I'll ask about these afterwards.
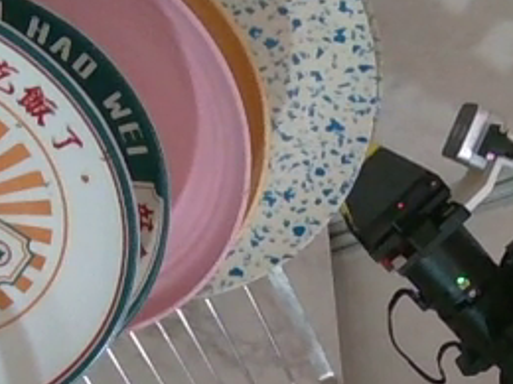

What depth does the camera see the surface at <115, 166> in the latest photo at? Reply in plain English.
I'd say 314 millimetres.
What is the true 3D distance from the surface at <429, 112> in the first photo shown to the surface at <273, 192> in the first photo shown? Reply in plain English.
roughly 385 millimetres
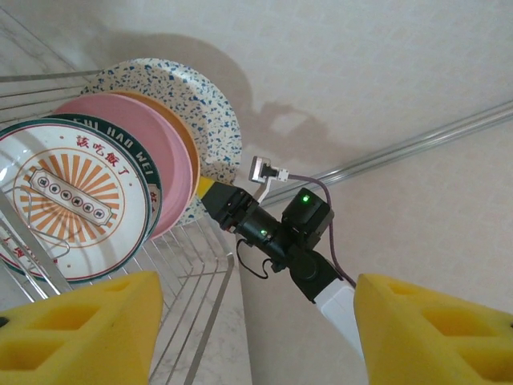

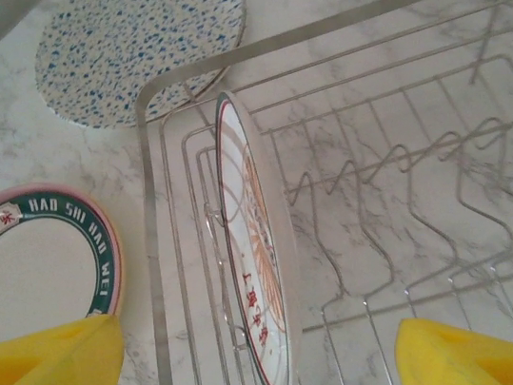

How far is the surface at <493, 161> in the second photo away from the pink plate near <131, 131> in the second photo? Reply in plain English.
Estimated: 842 millimetres.
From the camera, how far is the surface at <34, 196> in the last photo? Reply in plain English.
Depth: 358 millimetres.
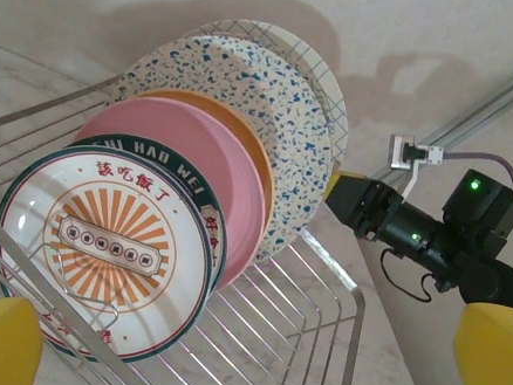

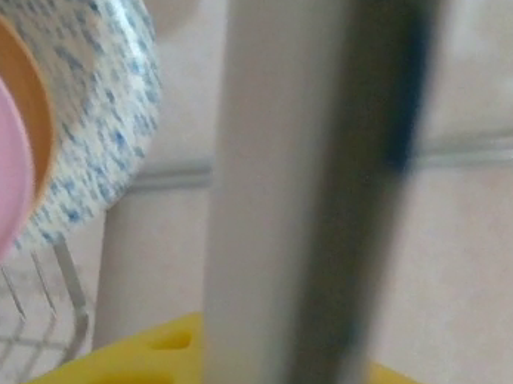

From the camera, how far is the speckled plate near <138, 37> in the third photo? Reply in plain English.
Somewhere near 426 millimetres.
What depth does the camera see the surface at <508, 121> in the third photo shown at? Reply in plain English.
It's roughly 317 millimetres from the lens.
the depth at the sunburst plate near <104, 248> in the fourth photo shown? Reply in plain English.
About 369 millimetres from the camera.
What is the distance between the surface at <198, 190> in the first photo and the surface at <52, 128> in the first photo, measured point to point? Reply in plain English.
It comes to 93 millimetres.
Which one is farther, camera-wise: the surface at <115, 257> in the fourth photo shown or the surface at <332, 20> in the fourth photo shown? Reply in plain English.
the surface at <332, 20> in the fourth photo shown
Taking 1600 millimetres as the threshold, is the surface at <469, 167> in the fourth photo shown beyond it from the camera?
no
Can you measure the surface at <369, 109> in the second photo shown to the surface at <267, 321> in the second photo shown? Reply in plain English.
I'd say 601 millimetres.
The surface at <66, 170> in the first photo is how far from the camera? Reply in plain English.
319 millimetres or so.
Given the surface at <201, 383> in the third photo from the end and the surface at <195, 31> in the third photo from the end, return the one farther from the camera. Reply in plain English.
That would be the surface at <195, 31> in the third photo from the end.
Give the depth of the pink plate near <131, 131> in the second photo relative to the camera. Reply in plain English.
364 millimetres or so.
